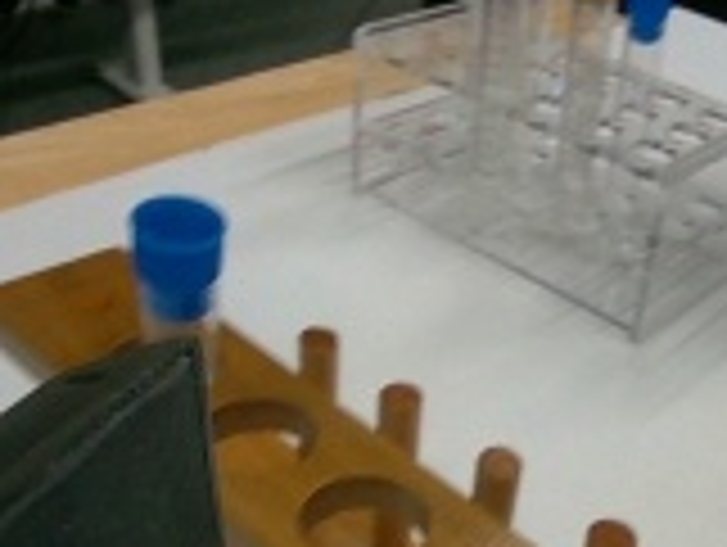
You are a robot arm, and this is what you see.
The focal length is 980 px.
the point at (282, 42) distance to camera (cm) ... 233
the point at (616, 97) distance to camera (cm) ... 38
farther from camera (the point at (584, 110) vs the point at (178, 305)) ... point at (584, 110)
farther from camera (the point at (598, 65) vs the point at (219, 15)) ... point at (219, 15)
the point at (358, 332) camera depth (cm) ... 37
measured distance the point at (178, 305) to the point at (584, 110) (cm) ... 23
